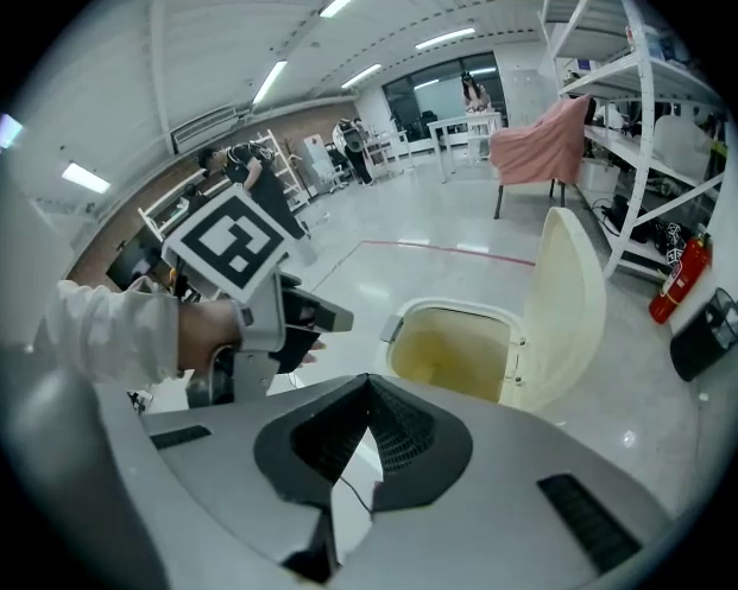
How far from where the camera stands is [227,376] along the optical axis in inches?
4.19

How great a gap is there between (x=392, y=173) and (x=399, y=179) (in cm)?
70.2

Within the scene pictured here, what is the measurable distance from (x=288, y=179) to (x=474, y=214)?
151.74 inches

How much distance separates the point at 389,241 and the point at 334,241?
65.1 cm

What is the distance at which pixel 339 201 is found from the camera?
2997 millimetres

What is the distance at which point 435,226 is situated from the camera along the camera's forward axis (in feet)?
4.241

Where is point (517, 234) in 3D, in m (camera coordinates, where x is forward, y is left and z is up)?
(0.911, -0.946, 0.381)

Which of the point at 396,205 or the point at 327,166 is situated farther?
the point at 327,166

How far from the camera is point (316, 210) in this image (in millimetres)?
3095

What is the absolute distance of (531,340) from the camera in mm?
231

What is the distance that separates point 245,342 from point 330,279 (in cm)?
121.4

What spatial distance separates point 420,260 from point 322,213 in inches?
92.14

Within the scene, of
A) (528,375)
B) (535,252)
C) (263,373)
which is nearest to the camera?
(263,373)

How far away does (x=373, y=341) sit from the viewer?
810 mm

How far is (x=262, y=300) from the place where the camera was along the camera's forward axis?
0.110m

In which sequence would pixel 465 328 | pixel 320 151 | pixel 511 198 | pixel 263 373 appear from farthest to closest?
pixel 320 151, pixel 511 198, pixel 465 328, pixel 263 373

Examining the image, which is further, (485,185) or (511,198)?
(485,185)

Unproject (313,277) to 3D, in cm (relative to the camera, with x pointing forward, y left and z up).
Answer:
(140.7, 45.0, 14.2)

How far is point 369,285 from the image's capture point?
1.091 metres

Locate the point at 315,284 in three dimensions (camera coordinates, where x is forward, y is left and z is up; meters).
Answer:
(1.326, 0.404, 0.080)

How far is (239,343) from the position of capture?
10.8 cm

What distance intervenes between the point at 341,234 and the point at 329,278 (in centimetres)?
71.8

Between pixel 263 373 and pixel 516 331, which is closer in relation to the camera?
pixel 263 373
